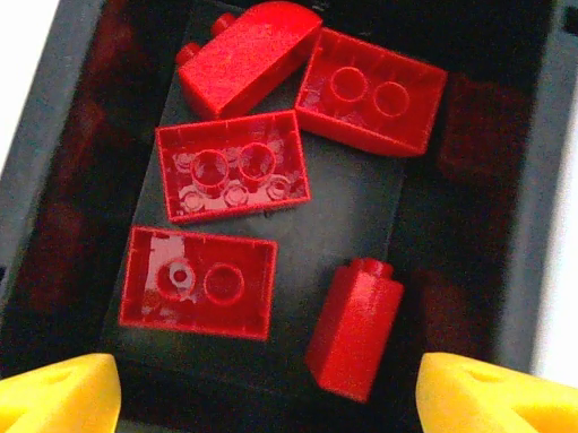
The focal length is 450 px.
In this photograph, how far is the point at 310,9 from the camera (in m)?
0.167

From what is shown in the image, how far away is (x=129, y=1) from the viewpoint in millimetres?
114

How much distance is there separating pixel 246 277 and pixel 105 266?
1.86 inches

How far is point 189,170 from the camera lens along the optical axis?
6.04 inches

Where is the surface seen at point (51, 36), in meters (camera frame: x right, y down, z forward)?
(-0.054, -0.041, 0.096)

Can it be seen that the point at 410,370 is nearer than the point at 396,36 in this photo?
Yes

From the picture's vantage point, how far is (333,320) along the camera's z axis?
0.153 metres

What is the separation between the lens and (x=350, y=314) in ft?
0.474

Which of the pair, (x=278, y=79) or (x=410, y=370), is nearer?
(x=410, y=370)

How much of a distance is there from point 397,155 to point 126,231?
0.345ft

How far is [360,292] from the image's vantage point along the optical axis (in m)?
0.145

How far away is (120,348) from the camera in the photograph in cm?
16.1

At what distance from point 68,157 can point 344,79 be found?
10.3 centimetres

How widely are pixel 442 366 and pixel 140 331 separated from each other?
11.5cm

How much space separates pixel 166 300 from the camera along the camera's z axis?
146 millimetres

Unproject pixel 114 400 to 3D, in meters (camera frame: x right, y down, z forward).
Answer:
(-0.036, 0.038, 0.089)

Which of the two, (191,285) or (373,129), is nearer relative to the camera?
(191,285)

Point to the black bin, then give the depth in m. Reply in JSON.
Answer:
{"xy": [28, 180], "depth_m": 0.092}
